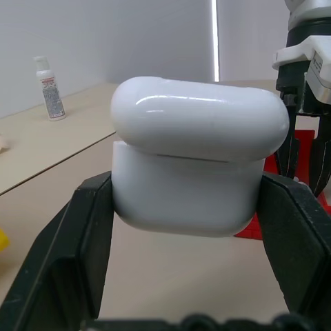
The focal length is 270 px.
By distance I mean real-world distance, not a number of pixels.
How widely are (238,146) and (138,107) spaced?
0.092 feet

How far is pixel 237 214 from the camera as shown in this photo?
0.288 feet

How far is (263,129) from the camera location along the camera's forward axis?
0.071 m

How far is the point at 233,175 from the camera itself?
0.084m

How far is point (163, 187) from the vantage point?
0.086 m

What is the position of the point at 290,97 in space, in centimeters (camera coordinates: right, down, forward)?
(9.1, -5.0, 20.0)

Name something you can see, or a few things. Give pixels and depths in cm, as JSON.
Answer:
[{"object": "white case", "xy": [194, 170], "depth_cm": 8.4}]

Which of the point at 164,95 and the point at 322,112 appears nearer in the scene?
the point at 164,95

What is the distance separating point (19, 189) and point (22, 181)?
0.020 meters

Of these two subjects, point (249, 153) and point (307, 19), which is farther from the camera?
point (307, 19)

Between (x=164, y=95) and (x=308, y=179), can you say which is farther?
(x=308, y=179)

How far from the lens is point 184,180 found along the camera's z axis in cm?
8.5

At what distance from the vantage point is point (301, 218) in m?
0.068

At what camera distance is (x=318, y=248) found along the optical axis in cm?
6.2

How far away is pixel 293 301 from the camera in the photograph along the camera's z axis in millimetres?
70

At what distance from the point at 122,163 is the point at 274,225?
5.0 cm

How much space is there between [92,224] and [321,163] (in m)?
0.193

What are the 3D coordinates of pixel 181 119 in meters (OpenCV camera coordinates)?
(0.004, -0.012, 0.070)
